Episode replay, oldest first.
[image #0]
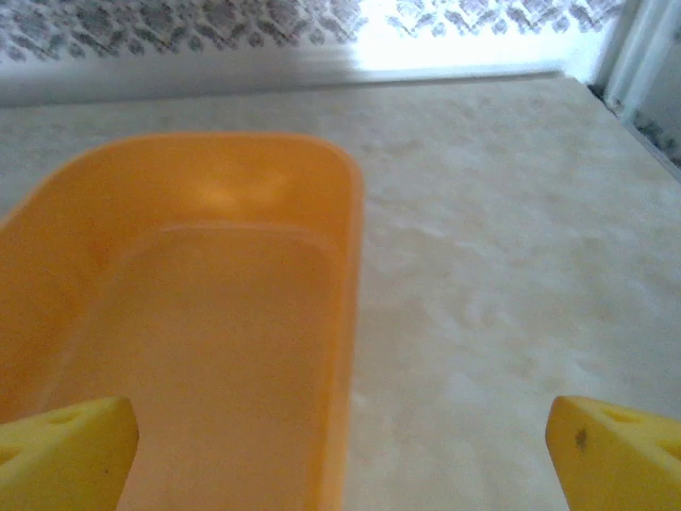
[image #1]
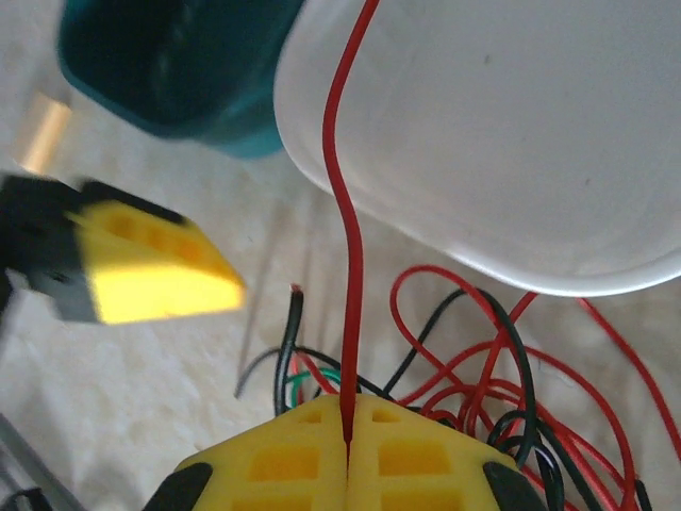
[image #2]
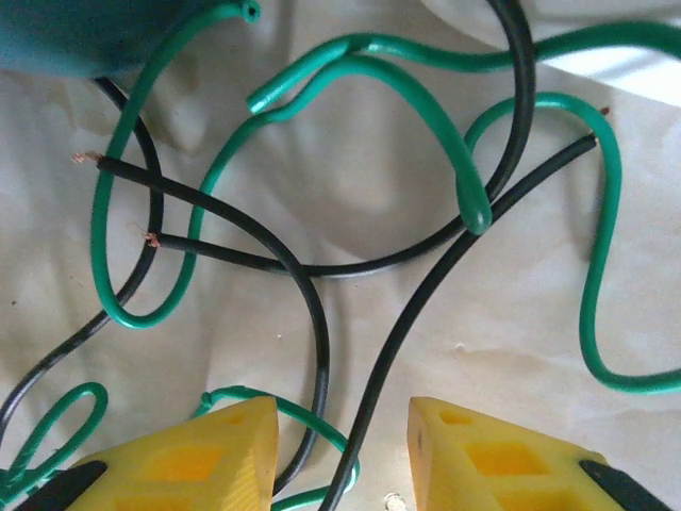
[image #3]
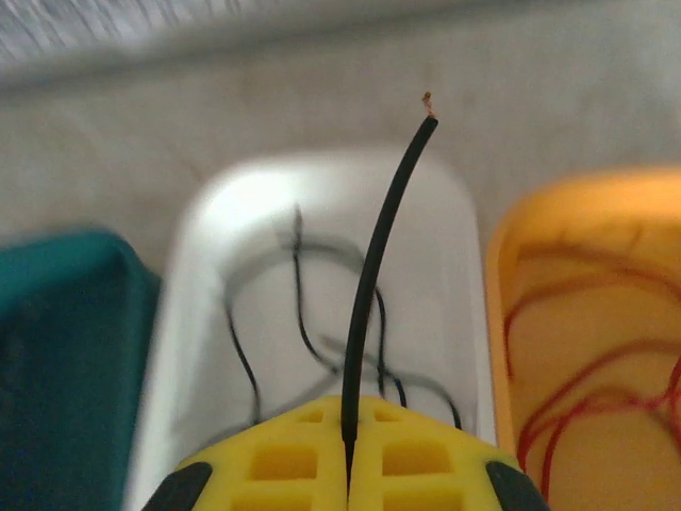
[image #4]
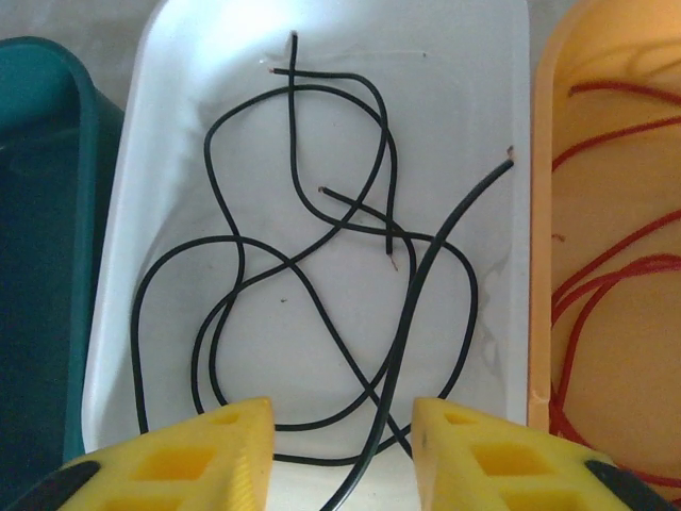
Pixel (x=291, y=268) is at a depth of 21.9 cm.
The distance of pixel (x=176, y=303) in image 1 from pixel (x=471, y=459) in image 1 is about 13.6 cm.
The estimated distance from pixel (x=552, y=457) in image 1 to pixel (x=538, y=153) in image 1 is 12.5 cm.
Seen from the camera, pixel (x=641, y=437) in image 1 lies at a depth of 15.7 cm.
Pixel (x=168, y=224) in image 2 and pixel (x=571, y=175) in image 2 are 9.7 cm apart.
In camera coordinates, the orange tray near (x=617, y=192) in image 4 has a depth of 19.0 cm.
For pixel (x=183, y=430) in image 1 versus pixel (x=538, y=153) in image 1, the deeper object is pixel (x=183, y=430) in image 1.
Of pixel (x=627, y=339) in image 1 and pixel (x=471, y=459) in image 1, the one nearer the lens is pixel (x=471, y=459) in image 1.
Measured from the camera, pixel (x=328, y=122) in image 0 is 36.9 cm away.
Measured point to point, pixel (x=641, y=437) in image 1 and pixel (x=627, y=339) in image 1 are 3.7 cm apart.
